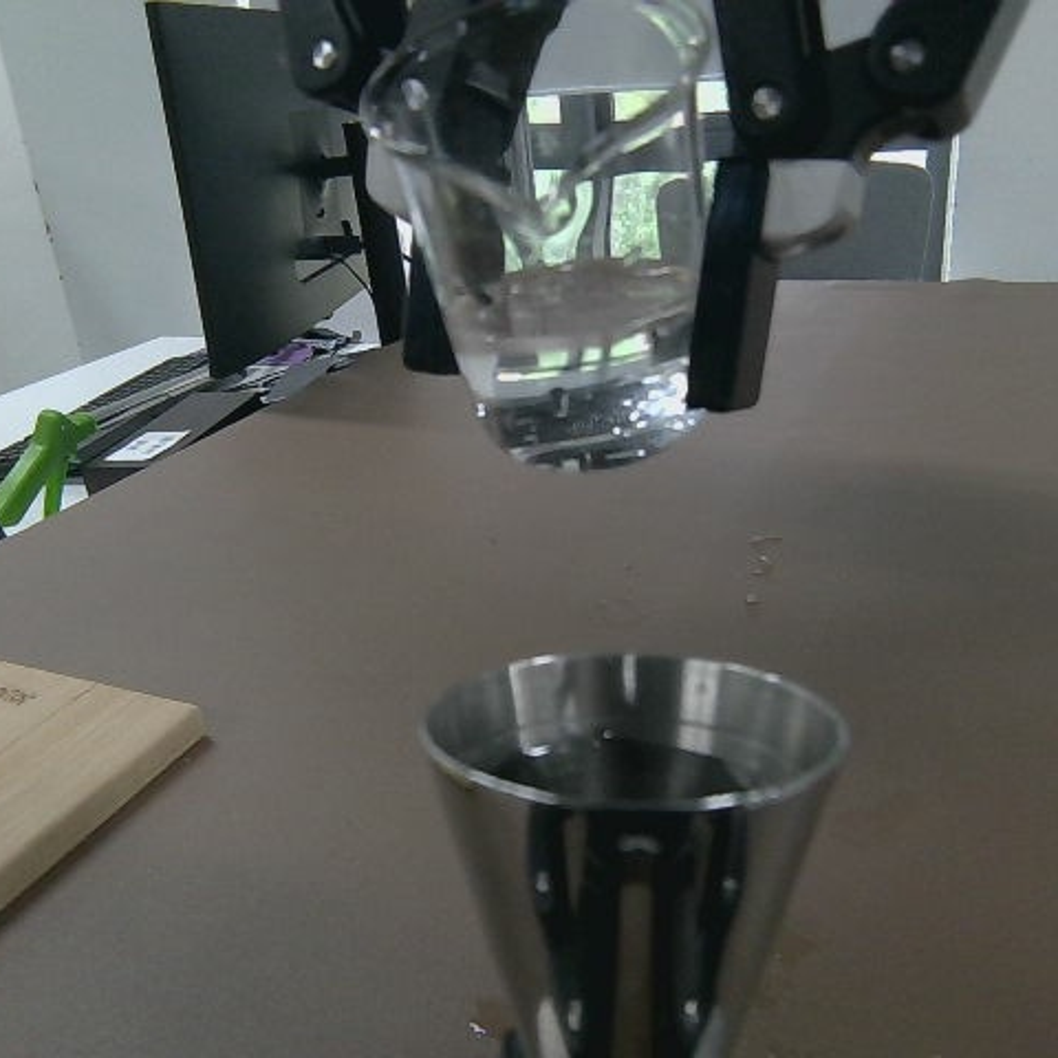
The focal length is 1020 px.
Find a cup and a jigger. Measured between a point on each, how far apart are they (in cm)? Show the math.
Cup: at (532, 122), depth: about 13.9 cm
Jigger: at (620, 920), depth: about 20.5 cm
Difference across the image: about 13.4 cm
Depth difference = 20.5 - 13.9 = 6.6 cm
Total distance = sqrt(difference across the image^2 + depth difference^2) = sqrt(13.4^2 + 6.6^2) = 14.9 cm
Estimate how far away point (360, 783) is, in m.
0.442
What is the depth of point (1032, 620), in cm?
51.8
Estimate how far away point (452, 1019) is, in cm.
32.9
